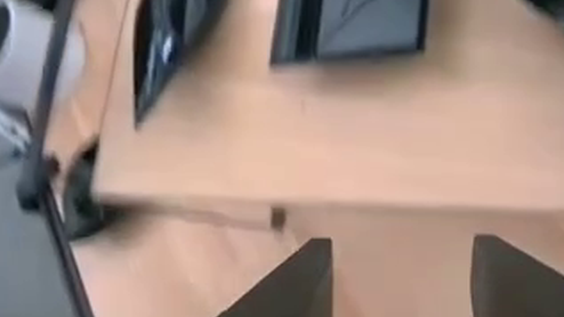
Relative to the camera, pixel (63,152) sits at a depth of 57.0 centimetres.
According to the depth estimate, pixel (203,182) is 24.5 centimetres from the camera.
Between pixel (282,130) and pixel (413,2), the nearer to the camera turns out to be pixel (413,2).
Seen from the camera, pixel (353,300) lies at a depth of 35.3 centimetres.
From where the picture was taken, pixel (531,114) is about 16.9 centimetres away.
